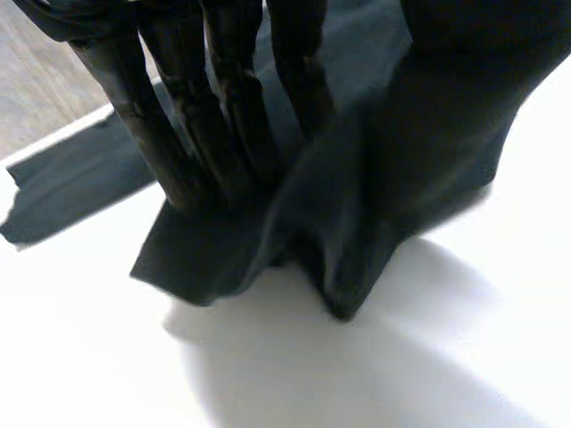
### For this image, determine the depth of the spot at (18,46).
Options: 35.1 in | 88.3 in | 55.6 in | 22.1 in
22.1 in

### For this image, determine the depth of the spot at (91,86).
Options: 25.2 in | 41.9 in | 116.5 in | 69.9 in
25.2 in

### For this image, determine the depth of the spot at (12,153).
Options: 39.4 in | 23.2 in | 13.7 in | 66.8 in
23.2 in

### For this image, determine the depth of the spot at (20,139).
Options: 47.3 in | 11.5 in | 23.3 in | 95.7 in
23.3 in

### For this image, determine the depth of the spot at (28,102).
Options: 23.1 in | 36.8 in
23.1 in

